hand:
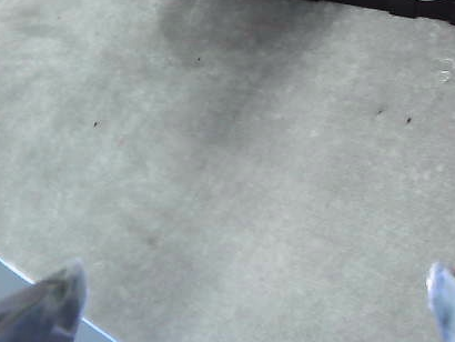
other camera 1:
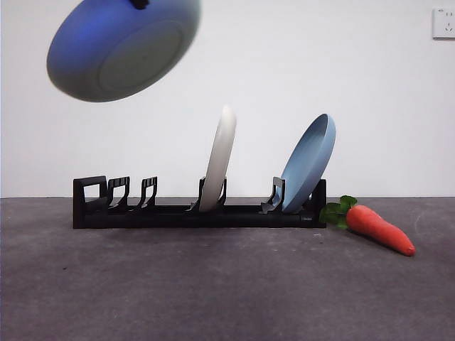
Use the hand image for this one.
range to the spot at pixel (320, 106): 16.3 inches
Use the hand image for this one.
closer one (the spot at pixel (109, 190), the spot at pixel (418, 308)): the spot at pixel (418, 308)
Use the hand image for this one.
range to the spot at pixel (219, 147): 17.1 inches
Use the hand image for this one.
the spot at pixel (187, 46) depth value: 19.9 inches
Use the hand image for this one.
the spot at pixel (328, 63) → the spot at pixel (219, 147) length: 4.7 inches
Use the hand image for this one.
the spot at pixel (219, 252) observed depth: 15.4 inches
